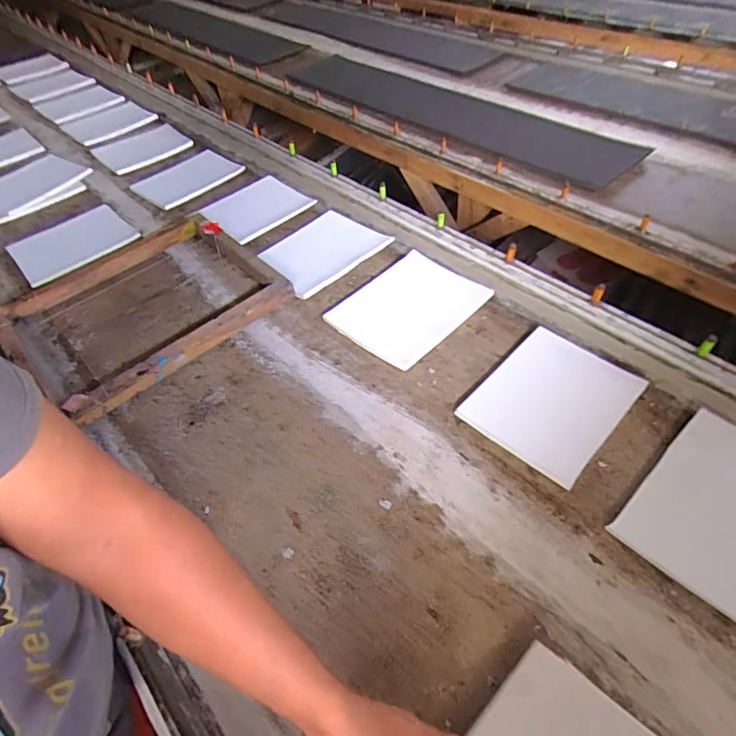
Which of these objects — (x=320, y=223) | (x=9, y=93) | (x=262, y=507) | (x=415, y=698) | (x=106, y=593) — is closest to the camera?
(x=106, y=593)

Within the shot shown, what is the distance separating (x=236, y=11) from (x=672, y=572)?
7.974ft

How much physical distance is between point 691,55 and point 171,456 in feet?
6.429

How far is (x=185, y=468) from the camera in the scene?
71.1cm

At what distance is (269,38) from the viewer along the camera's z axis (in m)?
1.869

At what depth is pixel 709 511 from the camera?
0.595 meters

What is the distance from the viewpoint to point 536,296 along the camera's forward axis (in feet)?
2.912

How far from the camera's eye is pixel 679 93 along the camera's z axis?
137.1cm

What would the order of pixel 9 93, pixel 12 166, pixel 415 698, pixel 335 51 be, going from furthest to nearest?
1. pixel 335 51
2. pixel 9 93
3. pixel 12 166
4. pixel 415 698

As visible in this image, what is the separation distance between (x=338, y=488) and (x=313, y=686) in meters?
0.308

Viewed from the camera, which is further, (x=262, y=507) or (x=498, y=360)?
(x=498, y=360)

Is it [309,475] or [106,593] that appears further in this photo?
[309,475]

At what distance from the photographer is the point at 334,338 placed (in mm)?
871

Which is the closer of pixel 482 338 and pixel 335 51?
pixel 482 338

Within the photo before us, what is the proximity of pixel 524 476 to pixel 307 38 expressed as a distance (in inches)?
75.53

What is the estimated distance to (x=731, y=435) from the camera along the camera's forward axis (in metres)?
0.657

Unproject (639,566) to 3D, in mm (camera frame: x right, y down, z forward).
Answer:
(350, 255, 583)

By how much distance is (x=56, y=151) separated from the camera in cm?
130.9

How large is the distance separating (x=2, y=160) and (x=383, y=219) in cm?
111.2

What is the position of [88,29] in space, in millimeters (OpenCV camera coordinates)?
(-1304, -1579, 2111)

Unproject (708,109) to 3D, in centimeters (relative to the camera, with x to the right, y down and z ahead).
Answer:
(97.9, -74.3, 130.1)

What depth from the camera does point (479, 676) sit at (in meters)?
0.520

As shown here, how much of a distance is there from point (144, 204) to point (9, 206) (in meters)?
0.348
